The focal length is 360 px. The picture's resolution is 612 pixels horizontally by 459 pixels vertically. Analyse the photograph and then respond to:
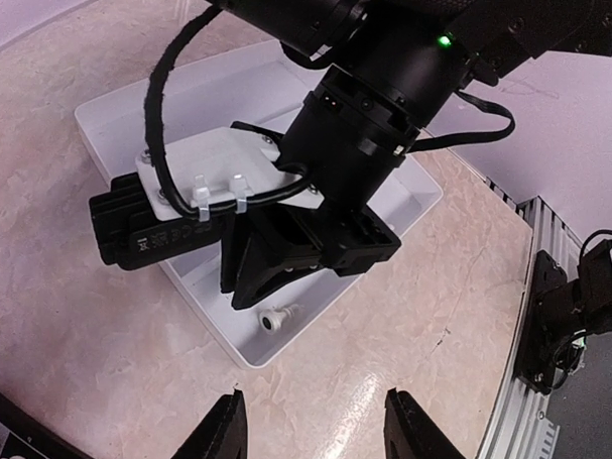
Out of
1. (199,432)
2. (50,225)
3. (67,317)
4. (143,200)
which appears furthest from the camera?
(50,225)

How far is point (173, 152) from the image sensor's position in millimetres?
136

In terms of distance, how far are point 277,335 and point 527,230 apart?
15.72 inches

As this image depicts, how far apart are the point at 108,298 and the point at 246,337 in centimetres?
11.0

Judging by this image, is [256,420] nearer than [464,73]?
No

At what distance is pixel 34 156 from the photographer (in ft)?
0.85

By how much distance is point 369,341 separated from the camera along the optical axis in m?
0.29

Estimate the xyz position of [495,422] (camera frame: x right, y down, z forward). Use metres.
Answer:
(0.196, 0.199, 0.295)

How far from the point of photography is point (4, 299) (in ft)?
0.66

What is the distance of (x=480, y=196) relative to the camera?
1.447 feet

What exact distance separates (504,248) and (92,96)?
1.696 feet

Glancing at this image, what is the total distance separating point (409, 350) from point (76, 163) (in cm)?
34.7

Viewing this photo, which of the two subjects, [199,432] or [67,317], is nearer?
[199,432]

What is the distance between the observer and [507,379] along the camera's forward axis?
325 millimetres

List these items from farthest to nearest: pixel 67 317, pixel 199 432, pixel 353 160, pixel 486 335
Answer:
pixel 486 335 > pixel 67 317 > pixel 353 160 > pixel 199 432

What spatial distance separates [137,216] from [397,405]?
10.5cm

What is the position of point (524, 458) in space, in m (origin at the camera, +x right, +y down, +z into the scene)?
(0.241, 0.252, 0.283)

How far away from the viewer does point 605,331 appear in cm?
27.7

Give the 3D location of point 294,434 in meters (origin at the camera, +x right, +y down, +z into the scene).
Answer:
(-0.009, 0.154, 0.238)

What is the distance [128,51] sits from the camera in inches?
13.74

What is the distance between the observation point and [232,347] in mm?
244

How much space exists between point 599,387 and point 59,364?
0.66 m

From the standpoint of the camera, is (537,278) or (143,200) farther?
(537,278)
